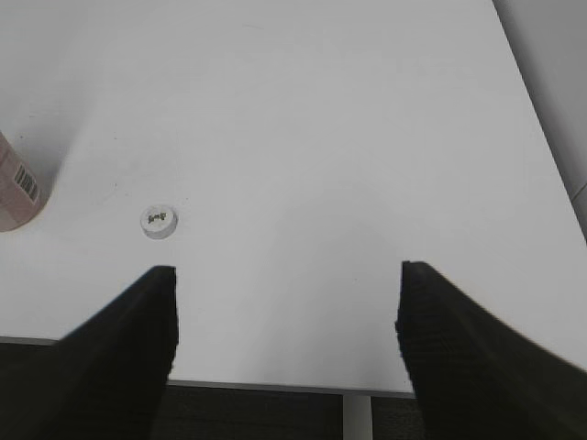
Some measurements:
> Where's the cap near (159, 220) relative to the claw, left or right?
left
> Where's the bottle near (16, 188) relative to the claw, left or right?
left
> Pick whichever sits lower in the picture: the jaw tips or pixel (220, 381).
pixel (220, 381)
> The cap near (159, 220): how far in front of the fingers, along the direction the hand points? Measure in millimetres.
roughly 256 millimetres
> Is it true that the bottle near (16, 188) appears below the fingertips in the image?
no
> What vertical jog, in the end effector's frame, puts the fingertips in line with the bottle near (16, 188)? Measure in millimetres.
down 70 millimetres
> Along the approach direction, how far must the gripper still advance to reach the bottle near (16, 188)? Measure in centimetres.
roughly 25.2 centimetres
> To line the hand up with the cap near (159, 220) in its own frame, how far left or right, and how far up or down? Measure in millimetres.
left 111 millimetres and down 103 millimetres
